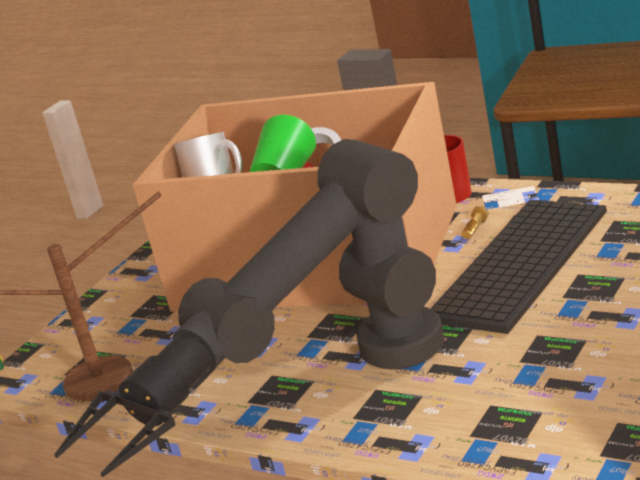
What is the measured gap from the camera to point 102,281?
2.16 m

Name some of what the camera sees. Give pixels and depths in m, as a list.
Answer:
- keyboard (517,265): 1.886 m
- bolt (475,221): 2.035 m

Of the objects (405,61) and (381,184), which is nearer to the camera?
(381,184)

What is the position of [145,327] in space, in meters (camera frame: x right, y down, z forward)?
(-0.267, 0.134, 1.990)

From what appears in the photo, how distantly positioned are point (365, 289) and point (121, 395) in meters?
0.35

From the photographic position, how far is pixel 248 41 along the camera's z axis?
5.52 m

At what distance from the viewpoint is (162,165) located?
2.00m

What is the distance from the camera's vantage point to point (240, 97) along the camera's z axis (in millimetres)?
4916

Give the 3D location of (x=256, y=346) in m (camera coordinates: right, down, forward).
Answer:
(-0.082, 0.138, 1.688)

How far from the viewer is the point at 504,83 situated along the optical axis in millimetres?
3675

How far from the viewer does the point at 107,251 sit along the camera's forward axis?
3.94 metres

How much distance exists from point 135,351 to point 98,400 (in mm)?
325

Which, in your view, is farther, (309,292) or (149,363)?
(309,292)

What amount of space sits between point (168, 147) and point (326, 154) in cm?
42.7

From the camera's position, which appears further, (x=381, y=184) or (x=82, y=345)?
(x=82, y=345)

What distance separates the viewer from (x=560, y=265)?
74.00 inches

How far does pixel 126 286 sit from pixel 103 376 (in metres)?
0.30

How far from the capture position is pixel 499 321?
1766mm
